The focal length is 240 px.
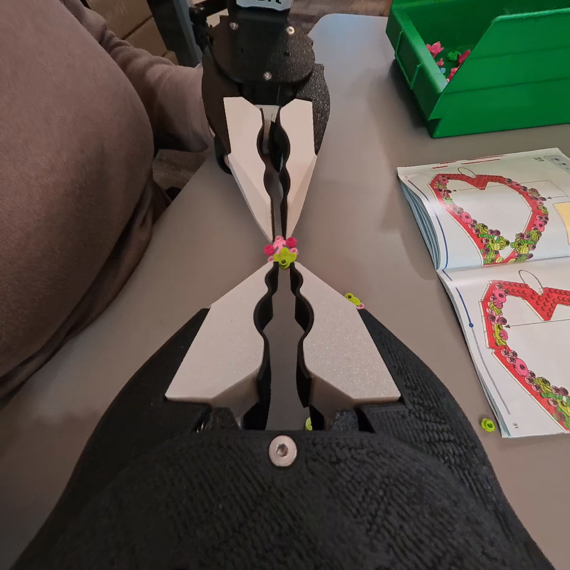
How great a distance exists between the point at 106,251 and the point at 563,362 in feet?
1.17

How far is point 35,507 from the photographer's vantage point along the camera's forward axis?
0.537 feet

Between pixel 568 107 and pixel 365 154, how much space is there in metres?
0.20

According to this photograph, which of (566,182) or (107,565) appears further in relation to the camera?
(566,182)

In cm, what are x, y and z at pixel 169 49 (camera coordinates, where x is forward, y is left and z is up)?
(193.1, 93.6, 190.2)

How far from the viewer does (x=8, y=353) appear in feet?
0.49

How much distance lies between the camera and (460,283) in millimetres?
197

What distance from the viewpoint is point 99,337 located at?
211mm

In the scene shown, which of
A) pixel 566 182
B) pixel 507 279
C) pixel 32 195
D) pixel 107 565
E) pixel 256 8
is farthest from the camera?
pixel 566 182

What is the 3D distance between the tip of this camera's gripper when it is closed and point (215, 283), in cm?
9.7

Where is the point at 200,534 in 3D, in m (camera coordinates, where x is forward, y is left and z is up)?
(0.040, 0.014, -0.042)

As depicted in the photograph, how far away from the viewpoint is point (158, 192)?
281 mm

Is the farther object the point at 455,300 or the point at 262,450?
the point at 455,300

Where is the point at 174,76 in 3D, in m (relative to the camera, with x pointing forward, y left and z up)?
(0.252, 0.117, 0.221)

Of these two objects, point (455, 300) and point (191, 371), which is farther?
point (455, 300)

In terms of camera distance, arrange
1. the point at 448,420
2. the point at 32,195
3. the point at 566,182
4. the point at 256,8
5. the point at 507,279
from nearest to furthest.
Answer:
1. the point at 448,420
2. the point at 32,195
3. the point at 256,8
4. the point at 507,279
5. the point at 566,182

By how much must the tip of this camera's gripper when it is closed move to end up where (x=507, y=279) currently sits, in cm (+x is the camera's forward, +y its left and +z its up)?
(4.1, -18.1, -0.9)

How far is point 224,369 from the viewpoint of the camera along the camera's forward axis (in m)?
0.07

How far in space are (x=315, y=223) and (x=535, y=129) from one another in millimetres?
275

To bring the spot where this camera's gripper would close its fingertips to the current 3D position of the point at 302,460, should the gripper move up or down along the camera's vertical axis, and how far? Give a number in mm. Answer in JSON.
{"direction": "down", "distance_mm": 49}

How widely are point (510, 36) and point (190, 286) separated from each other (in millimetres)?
334

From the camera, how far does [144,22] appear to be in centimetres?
153.5

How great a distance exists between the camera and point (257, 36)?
16.9 centimetres

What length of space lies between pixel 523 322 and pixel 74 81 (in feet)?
1.22

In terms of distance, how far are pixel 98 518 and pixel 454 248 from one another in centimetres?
24.7

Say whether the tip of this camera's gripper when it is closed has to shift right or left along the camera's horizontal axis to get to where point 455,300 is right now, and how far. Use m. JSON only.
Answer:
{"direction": "right", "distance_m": 0.136}

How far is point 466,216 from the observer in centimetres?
20.7
